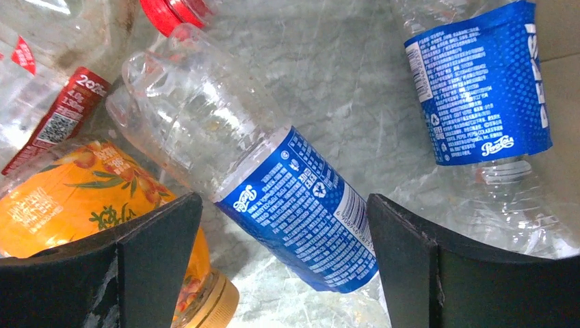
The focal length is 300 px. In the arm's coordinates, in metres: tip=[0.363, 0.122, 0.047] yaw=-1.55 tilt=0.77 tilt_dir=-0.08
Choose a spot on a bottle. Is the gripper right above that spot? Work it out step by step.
Bottle: pixel (472, 44)
Where the gripper would land: (280, 185)
Error right in the picture ≈ 0.099 m
Error up in the picture ≈ 0.080 m
Picture right, in the arm's axes = (cos(yaw), sin(yaw)) = (cos(-1.55), sin(-1.55)) = (0.021, -1.000)
Picture up, in the arm's axes = (-sin(yaw), cos(yaw)) = (1.000, 0.021)
Move = error right × picture right + error up × picture up = 0.099 × (0.021, -1.000) + 0.080 × (1.000, 0.021) = (0.082, -0.097) m
New position = tip + move = (0.363, 0.122) + (0.082, -0.097) = (0.445, 0.025) m
Length of the move = √(0.082² + (-0.097)²) = 0.127 m
Lined up (within 0.02 m)? 0.127 ≥ 0.02, so no
